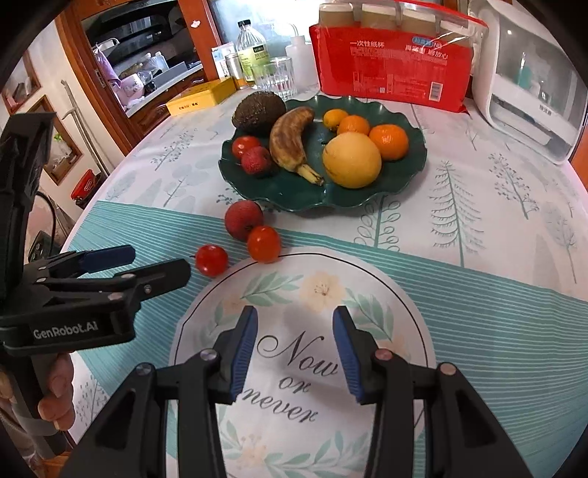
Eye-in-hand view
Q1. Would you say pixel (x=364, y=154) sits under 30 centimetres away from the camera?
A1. Yes

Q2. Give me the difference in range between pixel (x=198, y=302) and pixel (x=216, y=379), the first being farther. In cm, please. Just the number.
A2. 10.9

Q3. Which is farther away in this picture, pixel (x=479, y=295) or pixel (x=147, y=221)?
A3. pixel (x=147, y=221)

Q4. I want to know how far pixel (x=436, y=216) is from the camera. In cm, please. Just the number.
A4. 17.9

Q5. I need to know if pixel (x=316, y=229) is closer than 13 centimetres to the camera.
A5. No

